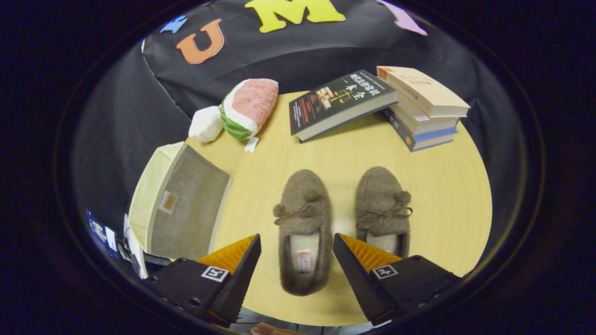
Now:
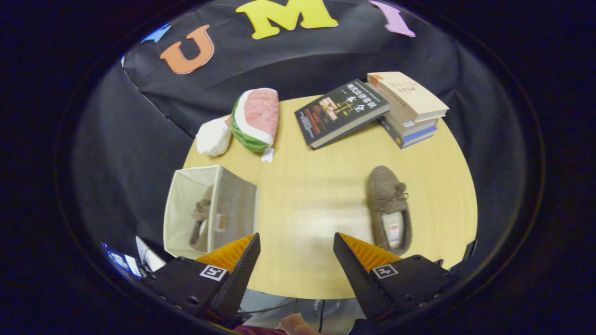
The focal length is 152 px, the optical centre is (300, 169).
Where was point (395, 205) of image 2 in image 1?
[391, 223]
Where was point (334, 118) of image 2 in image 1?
[327, 106]
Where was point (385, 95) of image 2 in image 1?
[395, 87]
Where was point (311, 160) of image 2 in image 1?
[295, 154]
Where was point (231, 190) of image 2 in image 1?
[191, 171]
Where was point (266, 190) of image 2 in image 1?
[240, 182]
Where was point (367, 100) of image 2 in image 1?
[369, 88]
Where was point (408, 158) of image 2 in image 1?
[419, 163]
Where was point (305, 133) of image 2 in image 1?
[293, 122]
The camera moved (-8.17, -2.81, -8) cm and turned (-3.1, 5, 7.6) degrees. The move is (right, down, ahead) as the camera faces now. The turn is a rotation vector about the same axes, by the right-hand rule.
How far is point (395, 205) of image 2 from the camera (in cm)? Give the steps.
Match in image 1: (391, 223)
Lens distortion: too large to triangulate
Depth by eye ≈ 26.2 cm
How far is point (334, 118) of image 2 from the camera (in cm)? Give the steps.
Match in image 1: (327, 106)
Lens distortion: too large to triangulate
Depth by eye ≈ 40.0 cm
